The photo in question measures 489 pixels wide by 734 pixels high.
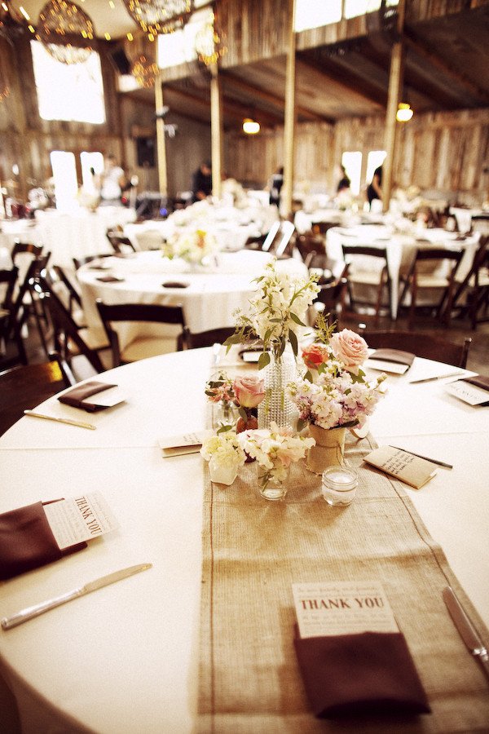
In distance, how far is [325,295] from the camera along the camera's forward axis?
326 centimetres

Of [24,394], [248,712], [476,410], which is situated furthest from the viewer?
[24,394]

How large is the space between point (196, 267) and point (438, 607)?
3392mm

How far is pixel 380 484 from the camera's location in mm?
1230

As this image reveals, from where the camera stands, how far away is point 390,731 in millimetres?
676

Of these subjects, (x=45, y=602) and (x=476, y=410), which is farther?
(x=476, y=410)

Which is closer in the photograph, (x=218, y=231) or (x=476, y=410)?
(x=476, y=410)

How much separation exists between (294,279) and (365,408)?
0.37m

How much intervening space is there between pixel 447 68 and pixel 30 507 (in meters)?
10.5

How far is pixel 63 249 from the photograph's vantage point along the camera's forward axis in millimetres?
8367

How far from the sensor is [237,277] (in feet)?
12.6

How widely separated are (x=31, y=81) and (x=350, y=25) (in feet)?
28.2

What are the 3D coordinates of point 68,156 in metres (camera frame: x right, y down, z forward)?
(-4.87, -5.82, 13.84)

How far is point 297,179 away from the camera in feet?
49.3

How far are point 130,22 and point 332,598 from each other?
14931 mm

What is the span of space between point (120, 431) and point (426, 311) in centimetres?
539

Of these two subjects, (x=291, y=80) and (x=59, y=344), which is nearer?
(x=59, y=344)

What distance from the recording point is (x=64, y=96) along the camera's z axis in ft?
44.1

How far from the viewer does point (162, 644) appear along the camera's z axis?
813 millimetres

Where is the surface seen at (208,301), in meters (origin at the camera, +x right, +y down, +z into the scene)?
(-0.24, -0.43, 3.30)

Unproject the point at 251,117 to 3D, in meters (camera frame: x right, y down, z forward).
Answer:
(0.20, -7.37, 14.73)

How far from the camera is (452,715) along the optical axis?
27.3 inches

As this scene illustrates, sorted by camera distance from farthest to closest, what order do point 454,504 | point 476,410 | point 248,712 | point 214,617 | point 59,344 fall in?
1. point 59,344
2. point 476,410
3. point 454,504
4. point 214,617
5. point 248,712
